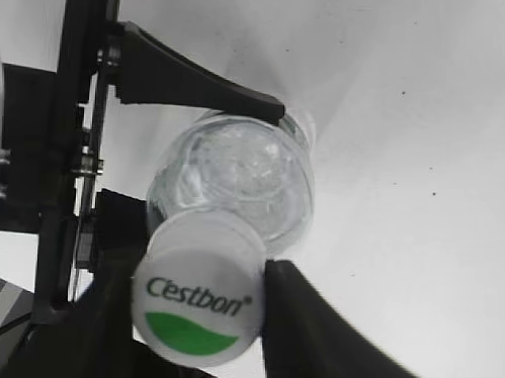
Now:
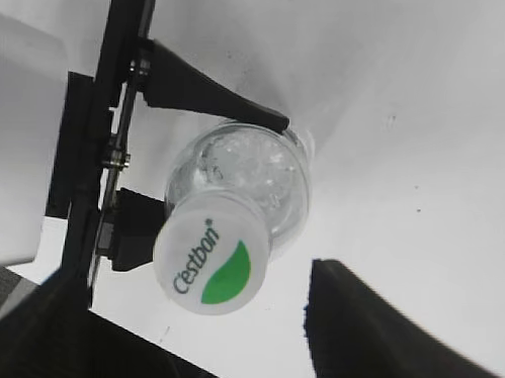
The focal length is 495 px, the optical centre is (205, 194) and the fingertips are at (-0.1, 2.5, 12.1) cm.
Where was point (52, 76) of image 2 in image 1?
out of view
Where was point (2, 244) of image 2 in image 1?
out of view
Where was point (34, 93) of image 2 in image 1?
out of view
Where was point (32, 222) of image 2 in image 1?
out of view
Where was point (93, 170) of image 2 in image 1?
[61, 179]
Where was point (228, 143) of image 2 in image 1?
[219, 135]
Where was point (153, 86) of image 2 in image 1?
[125, 79]
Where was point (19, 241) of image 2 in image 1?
out of view
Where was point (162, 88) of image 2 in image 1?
[136, 81]
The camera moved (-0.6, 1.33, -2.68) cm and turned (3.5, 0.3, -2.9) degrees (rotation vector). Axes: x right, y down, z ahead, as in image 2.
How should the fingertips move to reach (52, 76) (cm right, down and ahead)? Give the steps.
In image 1: out of view, so can't triangulate
Estimated depth ≈ 13.6 cm
Right of the camera = (x - centre x) * depth / focal length = (52 - 205) * 13.6 / 495 = -4.2 cm
Down from the camera = (y - centre y) * depth / focal length = (76 - 194) * 13.6 / 495 = -3.2 cm
Offset = (right, down, depth) - fingertips = (-4.2, -3.2, 13.6) - (-0.1, 2.5, 12.1) = (-4.1, -5.7, 1.5) cm
Between the fingers? no
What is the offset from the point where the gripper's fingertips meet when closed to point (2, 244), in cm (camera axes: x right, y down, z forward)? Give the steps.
In image 1: out of view, so can't triangulate
Estimated depth ≈ 14.6 cm
Right of the camera = (x - centre x) * depth / focal length = (2 - 205) * 14.6 / 495 = -6.0 cm
Down from the camera = (y - centre y) * depth / focal length = (244 - 194) * 14.6 / 495 = 1.5 cm
Offset = (right, down, depth) - fingertips = (-6.0, 1.5, 14.6) - (-0.1, 2.5, 12.1) = (-5.9, -1.0, 2.5) cm
Between the fingers? no
